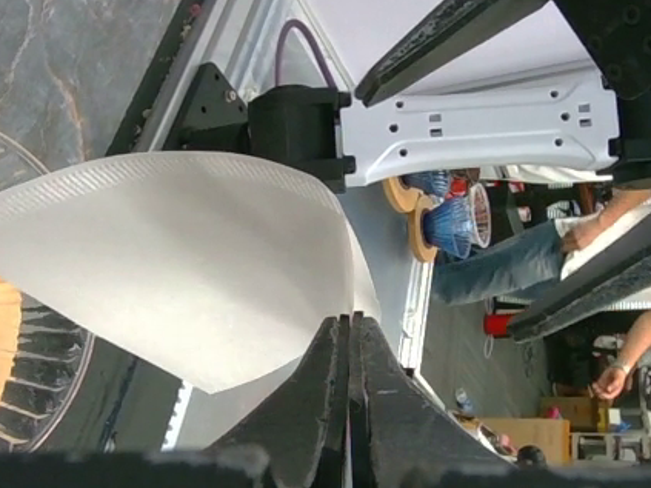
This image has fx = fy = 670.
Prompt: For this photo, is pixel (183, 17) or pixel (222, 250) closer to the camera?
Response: pixel (222, 250)

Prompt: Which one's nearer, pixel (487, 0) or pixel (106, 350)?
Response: pixel (487, 0)

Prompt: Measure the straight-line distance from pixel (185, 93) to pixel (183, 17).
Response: ~7.0 cm

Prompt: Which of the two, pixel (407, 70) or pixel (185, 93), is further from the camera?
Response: pixel (185, 93)

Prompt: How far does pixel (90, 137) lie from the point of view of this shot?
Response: ~47.0 cm

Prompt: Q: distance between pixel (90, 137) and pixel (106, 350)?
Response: ~14.8 cm

